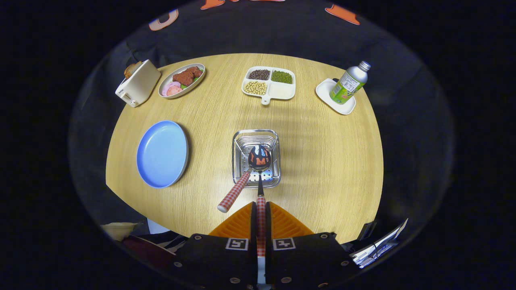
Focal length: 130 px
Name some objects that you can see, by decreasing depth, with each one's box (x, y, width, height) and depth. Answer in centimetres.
1. white divided tray: [316, 79, 40, 36]; 35.1 cm
2. brown meat: [173, 70, 21, 16]; 34.6 cm
3. white divided tray: [241, 66, 54, 39]; 33.8 cm
4. blue plate: [137, 120, 52, 68]; 29.8 cm
5. green and white bottle: [330, 61, 41, 43]; 21.5 cm

